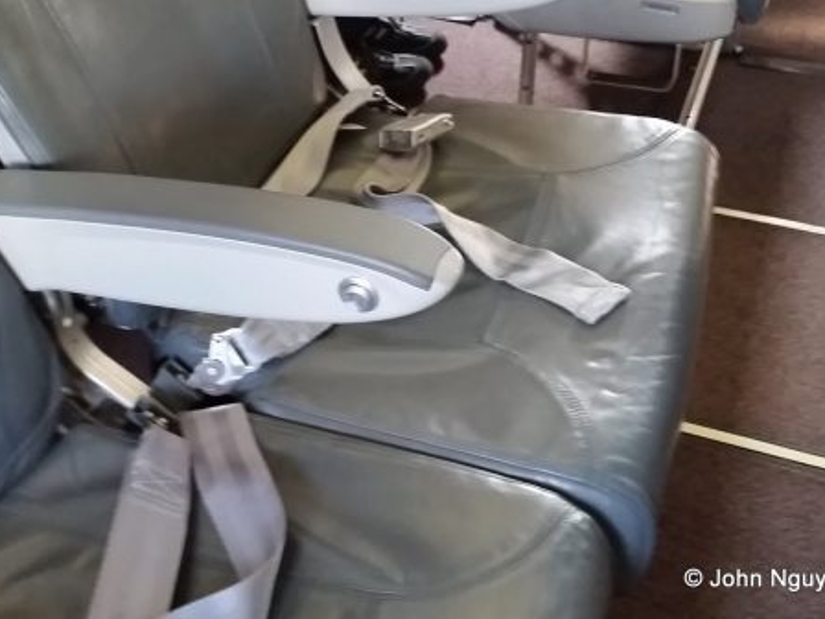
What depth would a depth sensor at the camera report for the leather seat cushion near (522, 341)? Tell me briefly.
1.41 m from the camera.
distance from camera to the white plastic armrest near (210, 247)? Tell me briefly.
1.28 m.
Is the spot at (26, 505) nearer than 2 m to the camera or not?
Yes
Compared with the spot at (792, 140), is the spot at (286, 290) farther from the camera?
No
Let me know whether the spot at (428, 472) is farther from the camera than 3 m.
No
